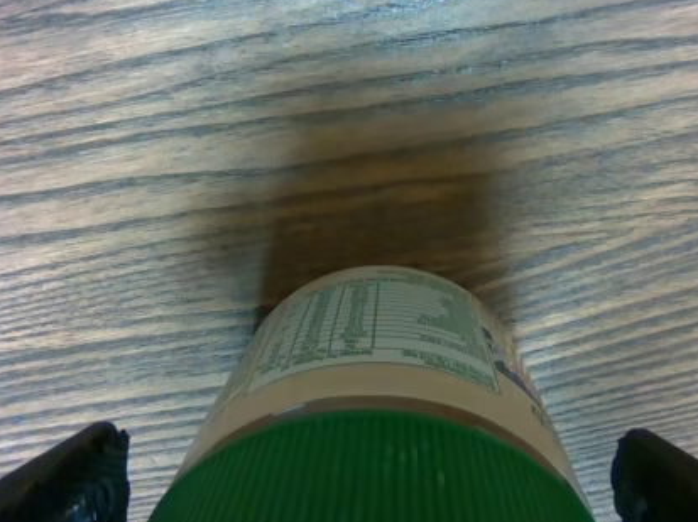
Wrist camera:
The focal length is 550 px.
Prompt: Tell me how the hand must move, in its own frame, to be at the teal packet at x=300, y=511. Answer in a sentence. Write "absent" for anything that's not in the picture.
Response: absent

Prompt: Locate a green-lidded jar with one point. Write "absent" for anything that's not in the picture.
Response: x=377, y=367

